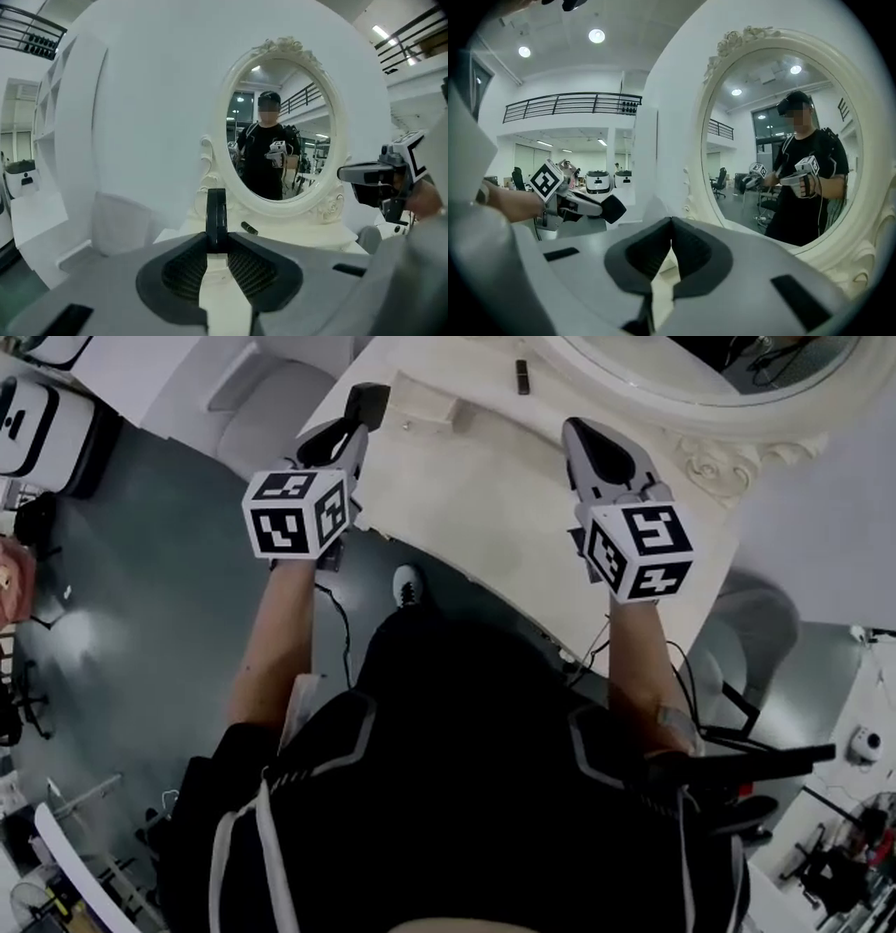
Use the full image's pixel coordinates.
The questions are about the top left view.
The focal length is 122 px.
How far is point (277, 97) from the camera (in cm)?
38.3
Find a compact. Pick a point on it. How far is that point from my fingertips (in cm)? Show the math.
Where the fingertips would meet: at (222, 230), depth: about 11.0 cm
Compact: at (216, 211), depth: about 10.3 cm
Forward = object depth - fingertip depth = 10.3 - 11.0 = -0.7 cm
Right of the fingertips: about -0.6 cm
Down from the fingertips: about -2.1 cm
Straight-line distance = sqrt(forward^2 + right^2 + down^2) = sqrt((-0.7)^2 + (-0.6)^2 + (-2.1)^2) = 2.3 cm
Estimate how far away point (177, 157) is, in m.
0.474
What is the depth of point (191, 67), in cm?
39.6
